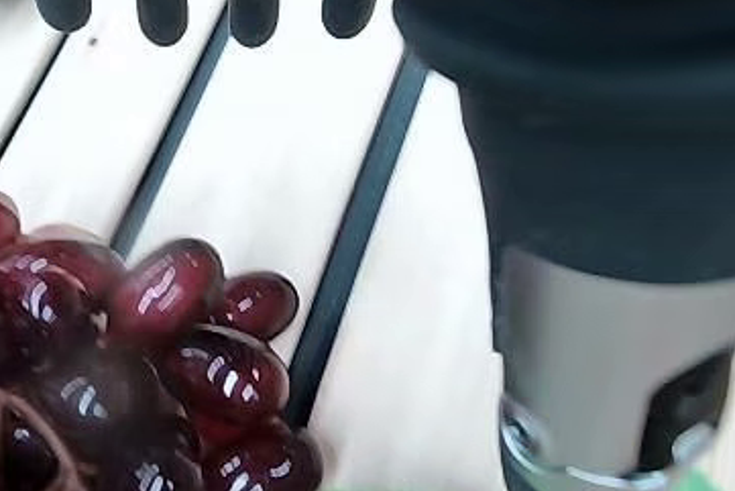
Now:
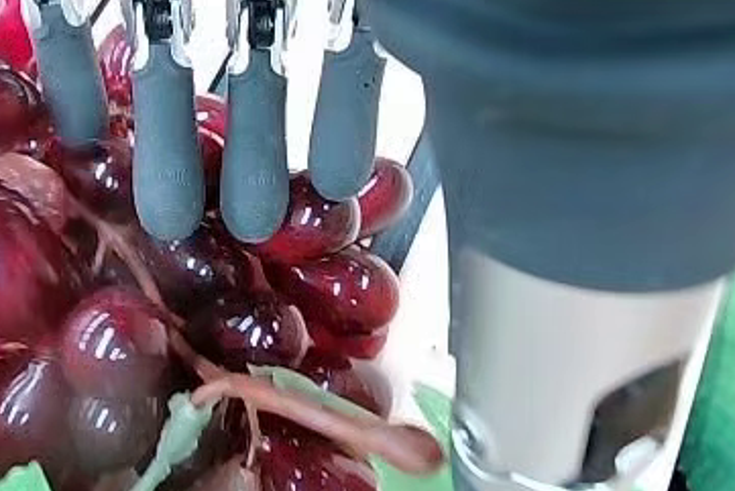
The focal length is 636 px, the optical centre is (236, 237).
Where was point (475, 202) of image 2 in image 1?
on the gripper
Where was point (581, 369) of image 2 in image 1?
on the gripper
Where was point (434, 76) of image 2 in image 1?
on the gripper
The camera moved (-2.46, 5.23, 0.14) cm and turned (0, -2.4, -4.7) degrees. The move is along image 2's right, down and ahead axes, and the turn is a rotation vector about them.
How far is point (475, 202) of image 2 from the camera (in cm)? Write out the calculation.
Same point in image 1: it moves with the camera, so can't triangulate
Depth ≈ 6.0 cm
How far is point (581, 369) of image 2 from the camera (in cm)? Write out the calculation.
Same point in image 1: it moves with the camera, so can't triangulate
Depth ≈ 6.3 cm
